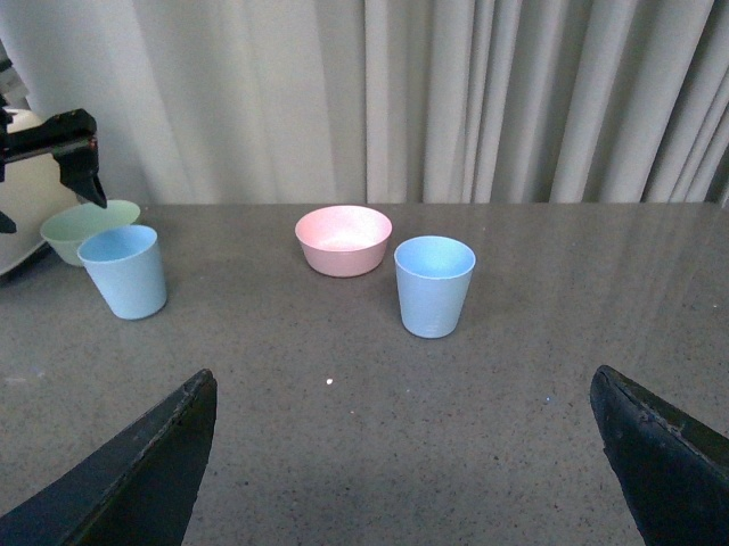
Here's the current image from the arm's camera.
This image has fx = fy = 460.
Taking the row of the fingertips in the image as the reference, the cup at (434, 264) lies above it.
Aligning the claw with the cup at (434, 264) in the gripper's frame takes 6.4 cm to the right and 15.7 cm down.
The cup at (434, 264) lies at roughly 47.8 cm from the camera.
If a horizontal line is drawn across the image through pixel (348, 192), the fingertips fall below it.
